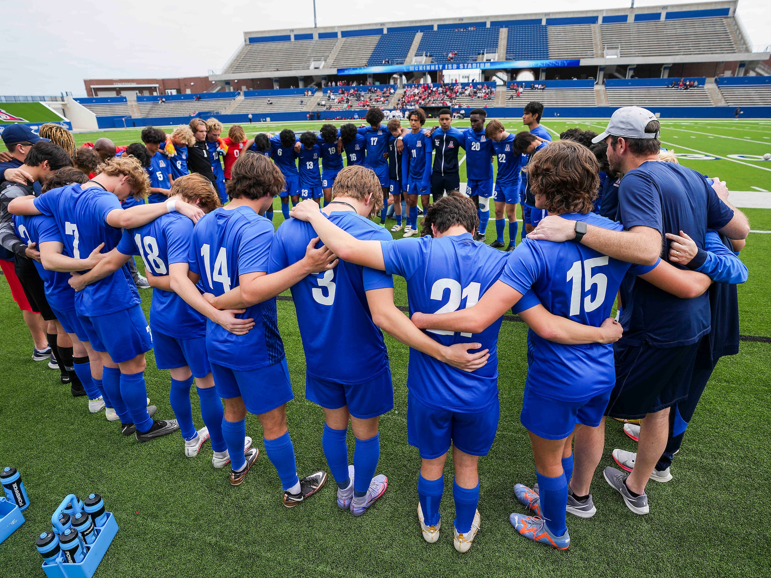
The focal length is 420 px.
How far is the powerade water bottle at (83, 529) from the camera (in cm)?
238.1
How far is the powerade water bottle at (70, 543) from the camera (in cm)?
229.3
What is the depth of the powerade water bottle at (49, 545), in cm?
229.5
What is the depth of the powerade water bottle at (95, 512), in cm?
249.6
